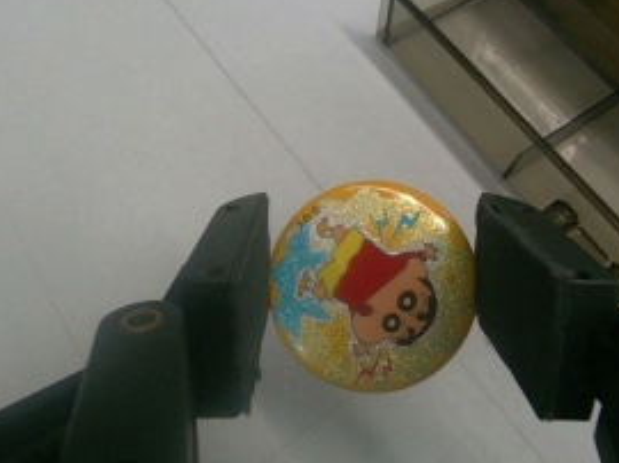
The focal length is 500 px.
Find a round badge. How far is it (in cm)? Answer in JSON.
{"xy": [372, 276], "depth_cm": 8.5}
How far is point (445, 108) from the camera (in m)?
0.189
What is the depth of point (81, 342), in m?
0.151
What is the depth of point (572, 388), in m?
0.070
